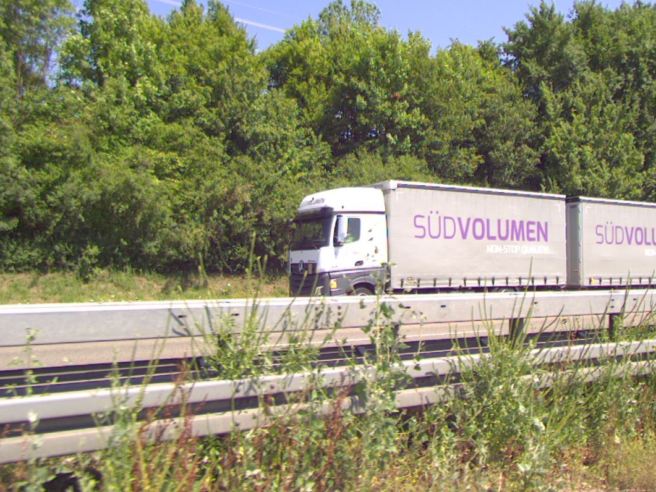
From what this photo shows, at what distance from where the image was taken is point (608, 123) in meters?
38.2

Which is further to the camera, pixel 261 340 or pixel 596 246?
pixel 596 246

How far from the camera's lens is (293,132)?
106 feet

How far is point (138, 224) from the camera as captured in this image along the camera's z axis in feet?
83.4

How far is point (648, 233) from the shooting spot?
972 inches

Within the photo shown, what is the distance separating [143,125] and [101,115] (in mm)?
2290

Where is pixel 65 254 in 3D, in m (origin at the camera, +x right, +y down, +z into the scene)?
(-10.38, 0.36, 24.51)

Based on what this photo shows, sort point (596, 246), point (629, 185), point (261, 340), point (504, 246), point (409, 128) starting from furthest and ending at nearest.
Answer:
point (629, 185)
point (409, 128)
point (596, 246)
point (504, 246)
point (261, 340)

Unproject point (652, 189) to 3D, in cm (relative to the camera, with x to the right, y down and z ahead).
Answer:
(2118, -355, 3897)

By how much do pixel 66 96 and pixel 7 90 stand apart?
2.66m

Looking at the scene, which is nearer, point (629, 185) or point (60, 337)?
point (60, 337)

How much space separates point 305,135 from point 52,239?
1430cm

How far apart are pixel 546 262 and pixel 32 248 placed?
764 inches

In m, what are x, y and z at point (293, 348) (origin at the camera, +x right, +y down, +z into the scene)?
(-0.21, 0.62, 3.81)

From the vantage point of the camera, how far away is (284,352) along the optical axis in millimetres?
4179

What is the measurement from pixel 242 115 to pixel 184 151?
3252 millimetres

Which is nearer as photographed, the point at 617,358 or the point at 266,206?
the point at 617,358

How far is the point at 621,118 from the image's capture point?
37.6m

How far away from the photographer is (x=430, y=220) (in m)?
19.2

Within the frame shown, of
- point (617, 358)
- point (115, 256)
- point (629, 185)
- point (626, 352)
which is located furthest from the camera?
point (629, 185)

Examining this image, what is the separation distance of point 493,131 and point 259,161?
16.1 m

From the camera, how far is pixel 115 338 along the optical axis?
3.49 m

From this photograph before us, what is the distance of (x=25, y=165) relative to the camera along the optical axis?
23612 millimetres
